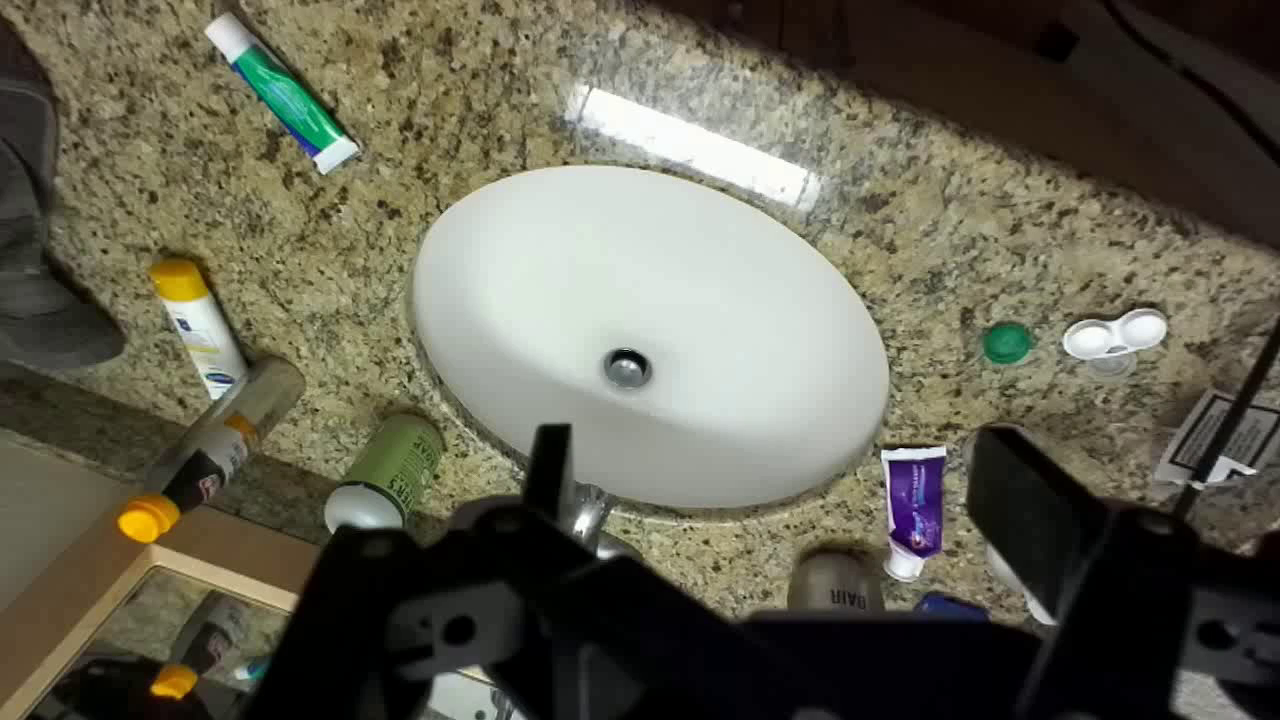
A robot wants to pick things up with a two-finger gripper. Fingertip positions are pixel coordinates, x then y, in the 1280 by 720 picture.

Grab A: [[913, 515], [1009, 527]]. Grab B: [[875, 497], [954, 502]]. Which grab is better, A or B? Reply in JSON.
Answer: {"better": "B", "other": "finger_hits_object"}

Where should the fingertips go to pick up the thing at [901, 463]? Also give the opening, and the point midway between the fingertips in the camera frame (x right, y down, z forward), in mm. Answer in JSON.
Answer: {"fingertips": [[876, 504], [956, 503]], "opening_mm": 67, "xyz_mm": [245, 125, 654]}

